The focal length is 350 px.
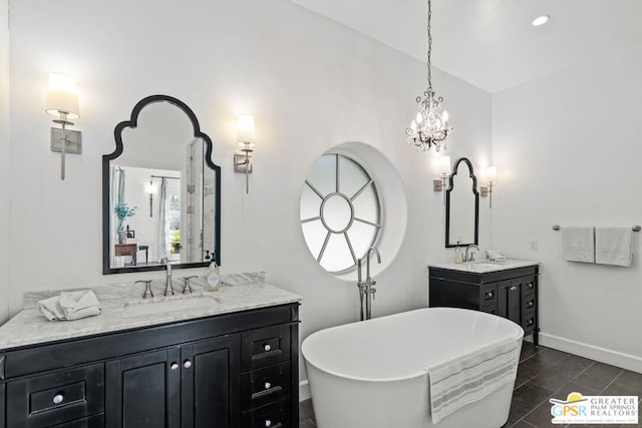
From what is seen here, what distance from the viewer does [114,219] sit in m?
2.04

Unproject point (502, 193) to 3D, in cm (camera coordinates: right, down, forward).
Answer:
(226, -25, 435)

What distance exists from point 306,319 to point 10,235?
1917mm

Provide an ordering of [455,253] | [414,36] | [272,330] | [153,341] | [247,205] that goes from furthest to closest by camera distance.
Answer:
1. [455,253]
2. [414,36]
3. [247,205]
4. [272,330]
5. [153,341]

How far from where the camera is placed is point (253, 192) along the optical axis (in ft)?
8.26

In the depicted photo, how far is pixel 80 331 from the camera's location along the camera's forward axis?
58.0 inches

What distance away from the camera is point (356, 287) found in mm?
3078

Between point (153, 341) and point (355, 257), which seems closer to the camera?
point (153, 341)

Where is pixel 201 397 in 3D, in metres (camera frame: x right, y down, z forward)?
(-0.60, 0.92, 1.75)

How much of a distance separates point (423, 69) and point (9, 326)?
380 cm

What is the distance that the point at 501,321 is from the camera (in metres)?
2.84

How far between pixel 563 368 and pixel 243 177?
3450 millimetres

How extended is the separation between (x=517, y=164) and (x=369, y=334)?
288 centimetres

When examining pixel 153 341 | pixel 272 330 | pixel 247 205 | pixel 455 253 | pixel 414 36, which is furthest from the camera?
pixel 455 253

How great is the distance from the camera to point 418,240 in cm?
359

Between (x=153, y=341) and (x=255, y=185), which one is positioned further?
(x=255, y=185)

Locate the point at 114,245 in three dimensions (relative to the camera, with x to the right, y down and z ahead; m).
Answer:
(-1.20, 0.18, 2.03)

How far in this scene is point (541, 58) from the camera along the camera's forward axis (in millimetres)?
3572

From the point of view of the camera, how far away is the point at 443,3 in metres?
2.65

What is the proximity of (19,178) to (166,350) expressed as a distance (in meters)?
1.18

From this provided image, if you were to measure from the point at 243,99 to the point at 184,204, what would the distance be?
33.9 inches

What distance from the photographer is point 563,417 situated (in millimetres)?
2520

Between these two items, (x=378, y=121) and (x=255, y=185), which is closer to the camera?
(x=255, y=185)
